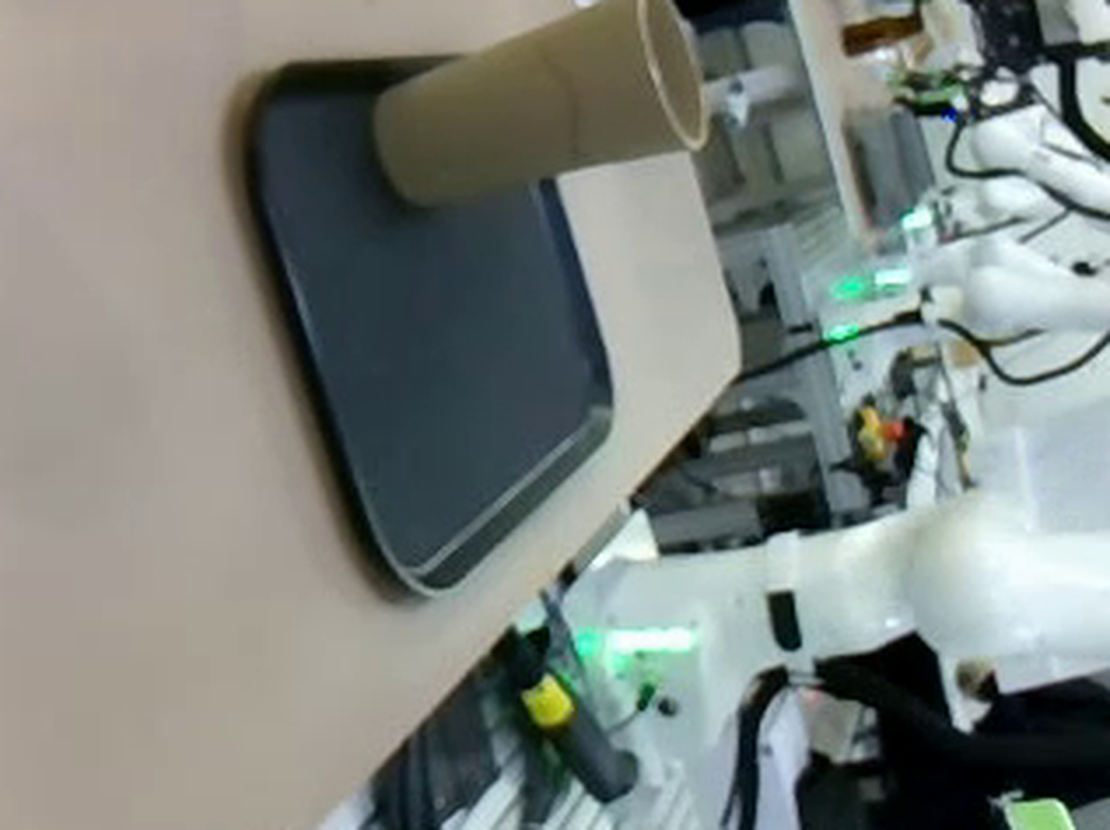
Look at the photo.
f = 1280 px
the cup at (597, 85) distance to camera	59 centimetres
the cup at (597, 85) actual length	17 centimetres
